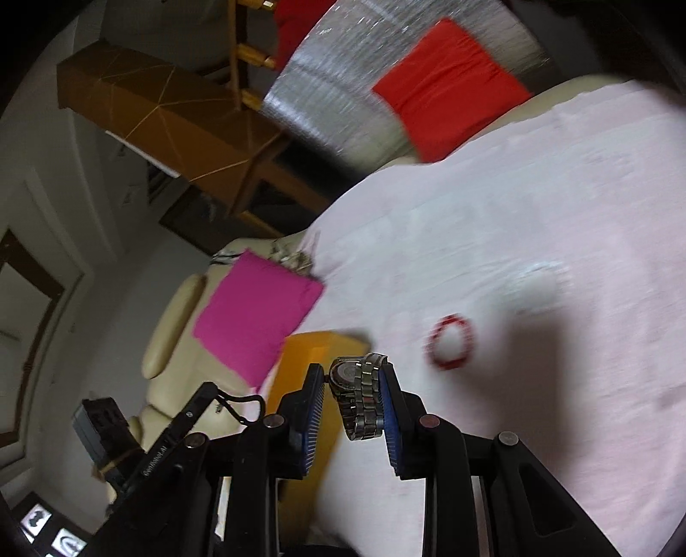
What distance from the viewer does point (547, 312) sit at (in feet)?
0.59

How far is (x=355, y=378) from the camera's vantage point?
119 millimetres

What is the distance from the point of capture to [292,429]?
75 millimetres

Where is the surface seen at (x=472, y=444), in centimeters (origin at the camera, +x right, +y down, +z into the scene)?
(3.9, 4.4, 6.6)

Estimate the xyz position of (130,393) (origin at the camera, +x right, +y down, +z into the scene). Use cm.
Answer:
(-344.5, 147.3, 294.2)

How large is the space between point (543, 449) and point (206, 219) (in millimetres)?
5295

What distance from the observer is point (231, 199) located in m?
1.12

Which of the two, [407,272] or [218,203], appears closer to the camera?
[407,272]

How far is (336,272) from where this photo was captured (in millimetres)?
729

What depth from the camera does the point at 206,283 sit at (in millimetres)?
1076

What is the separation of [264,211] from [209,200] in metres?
4.18

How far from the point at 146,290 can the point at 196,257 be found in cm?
109.4

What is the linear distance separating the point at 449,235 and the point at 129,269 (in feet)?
16.17

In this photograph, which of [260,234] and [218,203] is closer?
[260,234]

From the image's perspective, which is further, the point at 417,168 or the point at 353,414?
the point at 417,168

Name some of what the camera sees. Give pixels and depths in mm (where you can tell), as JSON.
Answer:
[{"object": "orange box", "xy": [317, 356]}, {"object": "watch", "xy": [360, 399], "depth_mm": 112}, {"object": "red bracelet", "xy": [450, 343]}]

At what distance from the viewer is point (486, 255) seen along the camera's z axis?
281mm

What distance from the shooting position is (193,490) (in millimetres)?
43
